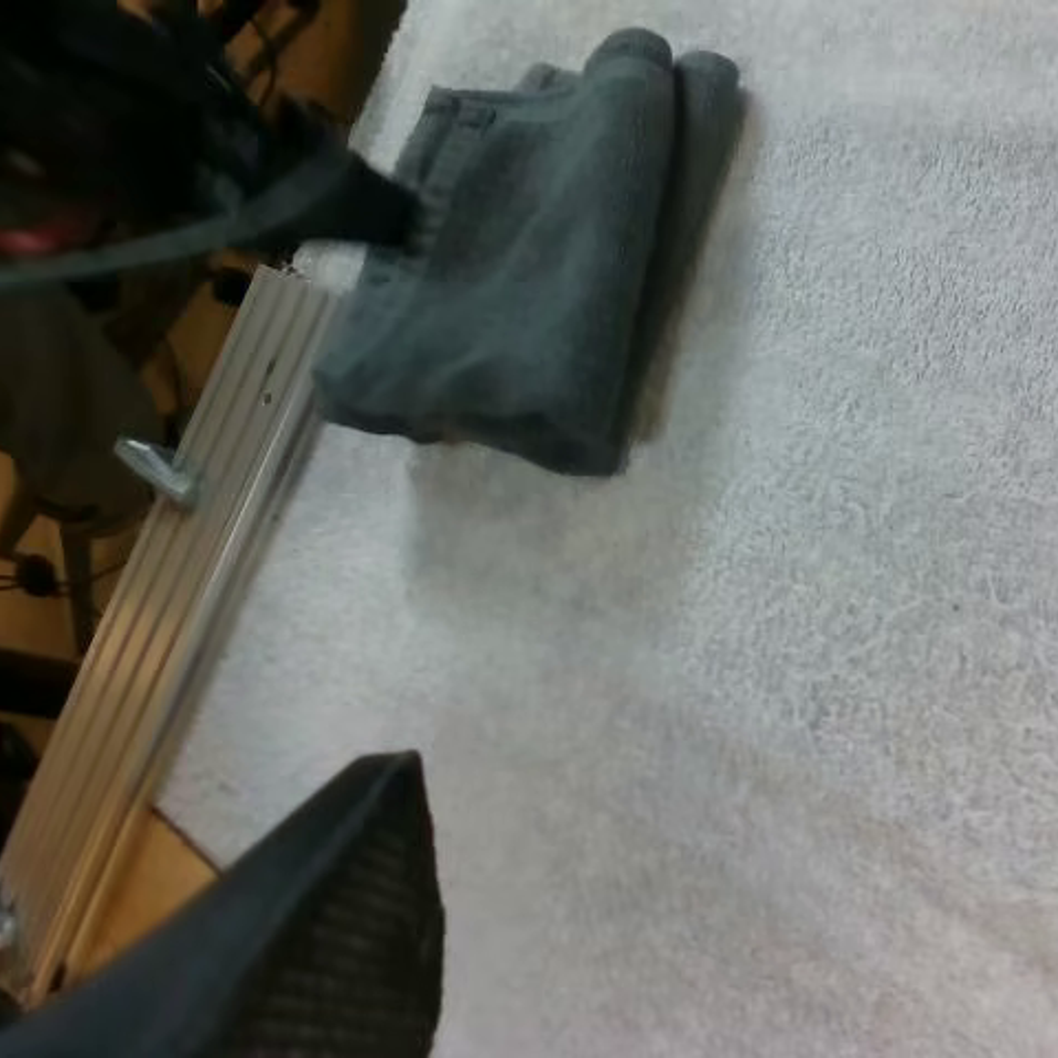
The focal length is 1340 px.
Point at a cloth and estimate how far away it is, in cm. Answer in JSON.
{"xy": [508, 331], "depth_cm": 50.7}
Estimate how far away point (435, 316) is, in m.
0.53
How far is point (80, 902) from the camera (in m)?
0.63
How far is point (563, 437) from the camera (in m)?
0.49
